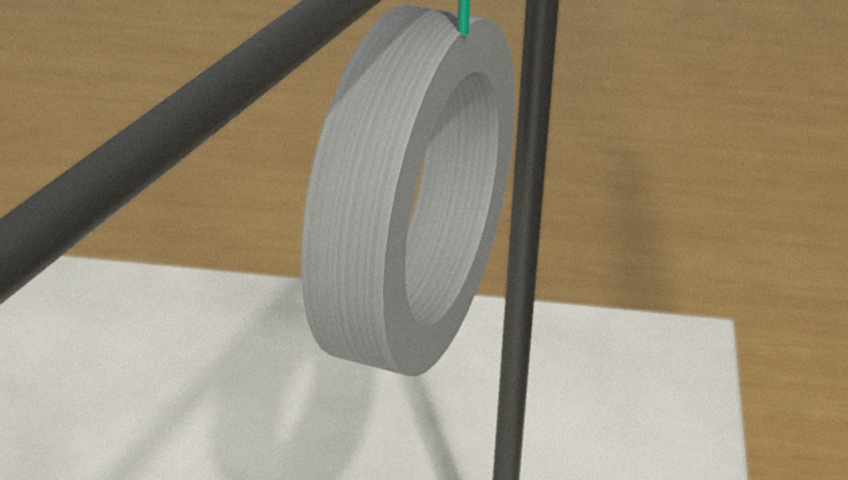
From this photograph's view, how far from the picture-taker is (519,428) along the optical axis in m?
0.552

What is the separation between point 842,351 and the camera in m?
2.286

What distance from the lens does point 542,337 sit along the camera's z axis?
0.773m

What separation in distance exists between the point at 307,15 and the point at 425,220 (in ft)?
0.570

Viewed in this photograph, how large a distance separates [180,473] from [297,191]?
2012 millimetres

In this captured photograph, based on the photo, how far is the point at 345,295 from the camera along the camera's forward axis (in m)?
0.397

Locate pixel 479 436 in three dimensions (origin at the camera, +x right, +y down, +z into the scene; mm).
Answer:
(26, 93, 700)

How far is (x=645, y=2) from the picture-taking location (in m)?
3.513

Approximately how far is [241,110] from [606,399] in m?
0.473

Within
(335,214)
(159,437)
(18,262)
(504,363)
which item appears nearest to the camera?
(18,262)

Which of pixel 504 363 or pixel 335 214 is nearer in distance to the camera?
pixel 335 214

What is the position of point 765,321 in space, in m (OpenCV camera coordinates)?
(0.543, 0.129, 2.352)

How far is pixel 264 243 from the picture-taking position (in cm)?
251.0

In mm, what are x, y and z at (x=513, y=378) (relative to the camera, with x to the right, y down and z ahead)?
(33, 50, 539)

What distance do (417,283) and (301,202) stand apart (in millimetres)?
2184

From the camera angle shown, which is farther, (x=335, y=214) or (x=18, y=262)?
(x=335, y=214)

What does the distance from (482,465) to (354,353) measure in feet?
0.910

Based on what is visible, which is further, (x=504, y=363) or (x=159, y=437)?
(x=159, y=437)

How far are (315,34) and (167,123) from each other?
0.054 metres

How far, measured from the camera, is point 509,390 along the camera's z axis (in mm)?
542

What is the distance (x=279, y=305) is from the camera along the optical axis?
0.791 m

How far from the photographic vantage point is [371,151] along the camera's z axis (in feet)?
1.265

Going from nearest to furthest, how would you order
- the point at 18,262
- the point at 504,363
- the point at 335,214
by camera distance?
the point at 18,262, the point at 335,214, the point at 504,363
